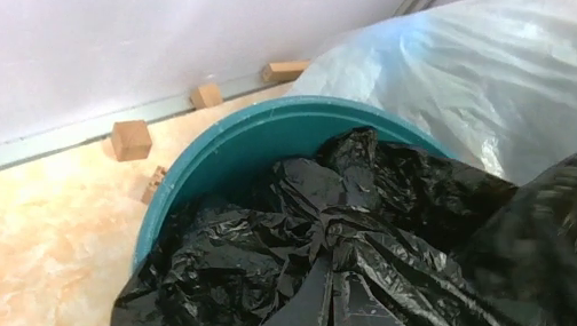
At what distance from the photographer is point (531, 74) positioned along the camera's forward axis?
0.359 metres

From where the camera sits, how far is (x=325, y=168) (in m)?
0.293

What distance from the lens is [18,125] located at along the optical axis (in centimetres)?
49.9

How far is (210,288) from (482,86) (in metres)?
0.267

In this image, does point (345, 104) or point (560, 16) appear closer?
point (345, 104)

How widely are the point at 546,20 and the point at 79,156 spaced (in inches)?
17.35

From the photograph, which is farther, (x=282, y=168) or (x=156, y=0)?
(x=156, y=0)

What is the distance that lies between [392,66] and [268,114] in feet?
0.564

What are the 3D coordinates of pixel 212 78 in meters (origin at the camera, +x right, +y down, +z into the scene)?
(-0.093, -0.104, 0.639)

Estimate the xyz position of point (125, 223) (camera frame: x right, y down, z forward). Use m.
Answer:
(-0.158, 0.060, 0.495)

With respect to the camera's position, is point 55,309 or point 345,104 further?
point 55,309

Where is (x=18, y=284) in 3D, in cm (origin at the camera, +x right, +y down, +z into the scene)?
(-22.7, 10.3, 43.1)

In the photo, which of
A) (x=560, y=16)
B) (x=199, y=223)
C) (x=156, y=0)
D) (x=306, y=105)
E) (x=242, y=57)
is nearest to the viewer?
(x=199, y=223)

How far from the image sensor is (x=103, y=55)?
1.614 feet

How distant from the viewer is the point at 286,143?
30.4cm

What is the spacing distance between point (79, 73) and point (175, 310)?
343 millimetres

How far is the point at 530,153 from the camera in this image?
1.194 ft

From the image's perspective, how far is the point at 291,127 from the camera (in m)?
0.296

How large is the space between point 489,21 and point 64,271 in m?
0.421

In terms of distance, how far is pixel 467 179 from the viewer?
0.285 meters

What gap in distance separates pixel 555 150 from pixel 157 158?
39.0 centimetres

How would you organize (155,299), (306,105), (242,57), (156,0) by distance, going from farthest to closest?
1. (242,57)
2. (156,0)
3. (306,105)
4. (155,299)

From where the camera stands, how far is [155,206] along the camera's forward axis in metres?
0.219
